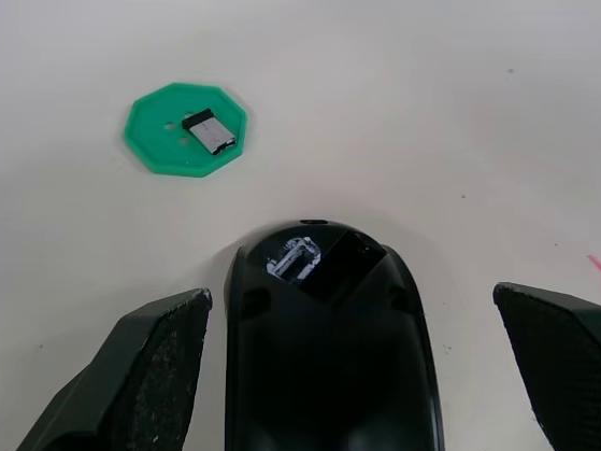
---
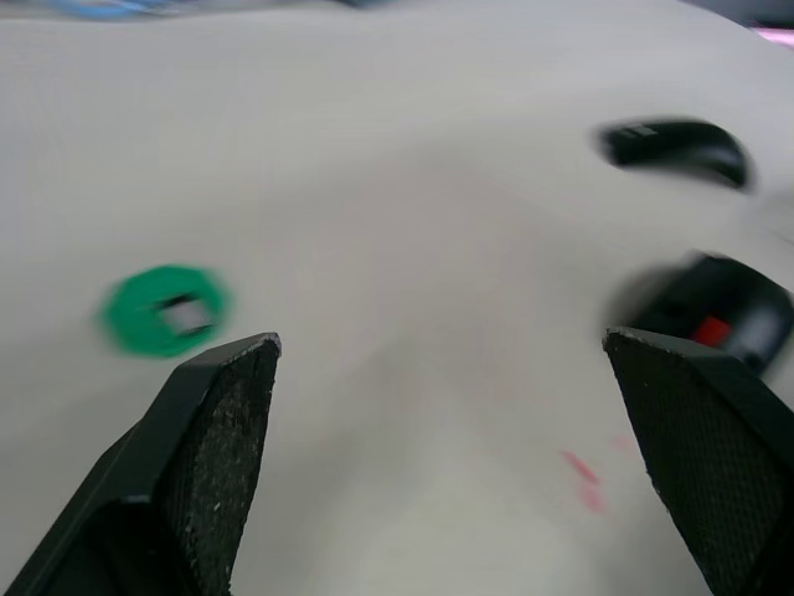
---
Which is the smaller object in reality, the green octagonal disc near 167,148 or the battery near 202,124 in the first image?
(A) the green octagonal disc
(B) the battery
(B) the battery

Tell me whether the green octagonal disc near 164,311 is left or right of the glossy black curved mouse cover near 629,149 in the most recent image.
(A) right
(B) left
(B) left

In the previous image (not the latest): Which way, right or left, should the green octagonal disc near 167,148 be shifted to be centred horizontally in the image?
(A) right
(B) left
(A) right

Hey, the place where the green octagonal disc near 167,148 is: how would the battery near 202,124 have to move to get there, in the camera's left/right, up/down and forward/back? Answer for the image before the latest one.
Left by 0.013 metres / down by 0.011 metres / back by 0.005 metres.

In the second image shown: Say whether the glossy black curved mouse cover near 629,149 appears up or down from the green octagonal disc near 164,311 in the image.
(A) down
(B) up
(B) up

